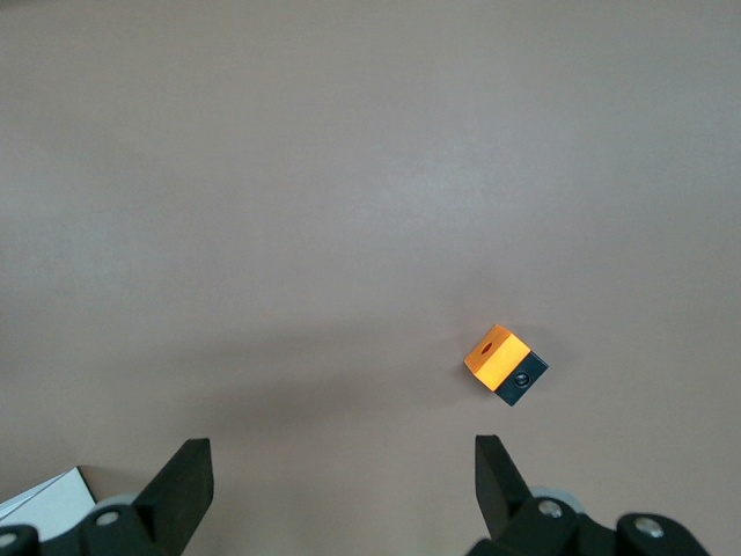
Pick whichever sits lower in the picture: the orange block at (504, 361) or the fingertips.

the fingertips

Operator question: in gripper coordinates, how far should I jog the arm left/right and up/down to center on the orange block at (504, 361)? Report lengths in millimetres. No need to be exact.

179 to the right, then 89 down

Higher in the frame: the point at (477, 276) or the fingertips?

the point at (477, 276)

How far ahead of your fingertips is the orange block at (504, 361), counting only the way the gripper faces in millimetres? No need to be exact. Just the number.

389

